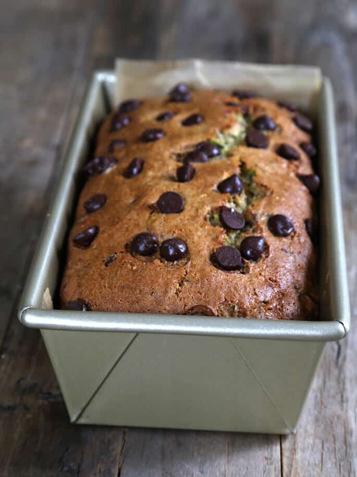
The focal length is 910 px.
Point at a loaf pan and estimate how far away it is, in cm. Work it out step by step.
Pixel: (185, 345)
Edges: (21, 309), (341, 337)
Size in the image = sqrt((341 - 21)**2 + (337 - 309)**2) = 321 px
Real size ~ 13.2 cm
Depth = focal length * real size / size in the image = 910 * 13.2 / 321 = 37.4 cm
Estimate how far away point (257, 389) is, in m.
0.375
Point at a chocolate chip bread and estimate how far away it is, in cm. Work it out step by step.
Pixel: (198, 210)
Edges: (69, 254), (313, 171)
Size in the image = sqrt((313 - 69)**2 + (254 - 171)**2) = 258 px
Real size ~ 11.5 cm
Depth = focal length * real size / size in the image = 910 * 11.5 / 258 = 40.6 cm
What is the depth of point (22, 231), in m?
0.498
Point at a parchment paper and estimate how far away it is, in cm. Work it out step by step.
Pixel: (219, 78)
Edges: (116, 74), (321, 83)
Size in the image = sqrt((321 - 116)**2 + (83 - 74)**2) = 205 px
Real size ~ 11.0 cm
Depth = focal length * real size / size in the image = 910 * 11.0 / 205 = 48.8 cm
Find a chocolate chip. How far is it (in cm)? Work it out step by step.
Pixel: (99, 165)
Edges: (83, 170), (116, 160)
Size in the image = sqrt((116 - 83)**2 + (170 - 160)**2) = 34 px
Real size ~ 1.7 cm
Depth = focal length * real size / size in the image = 910 * 1.7 / 34 = 45.5 cm
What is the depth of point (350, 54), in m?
0.634
